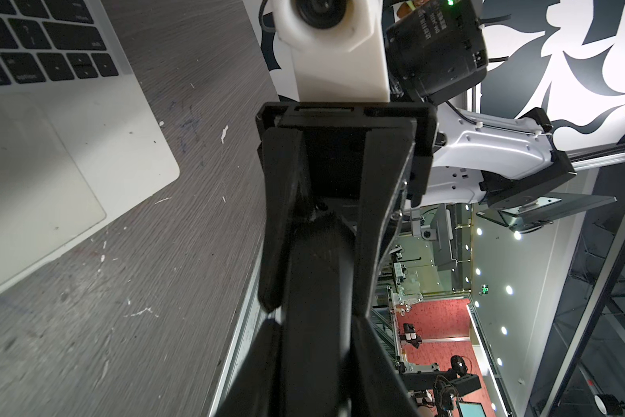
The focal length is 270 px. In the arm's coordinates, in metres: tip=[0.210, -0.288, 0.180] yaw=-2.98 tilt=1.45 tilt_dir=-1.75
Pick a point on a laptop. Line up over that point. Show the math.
Laptop: at (47, 151)
Going straight down, the gripper lands at: (7, 369)
Gap right in the picture: about -0.052 m, ignoring height (the point only appears right of the landing spot because of the viewpoint)
Gap up in the picture: about 0.101 m
Picture right, in the arm's axes = (cos(yaw), sin(yaw)) = (cos(-2.98), sin(-2.98)) = (-0.987, -0.161)
Picture up, in the arm's axes = (-sin(yaw), cos(yaw)) = (0.161, -0.987)
Move = gap right * picture right + gap up * picture up = -0.052 * (-0.987, -0.161) + 0.101 * (0.161, -0.987) = (0.068, -0.091) m
New position = tip + move = (0.210, -0.288) + (0.068, -0.091) = (0.278, -0.379) m
Distance to move = sqrt(0.068^2 + (-0.091)^2) = 0.114 m
Lined up before moving (within 0.02 m)? 0.114 >= 0.02, so no
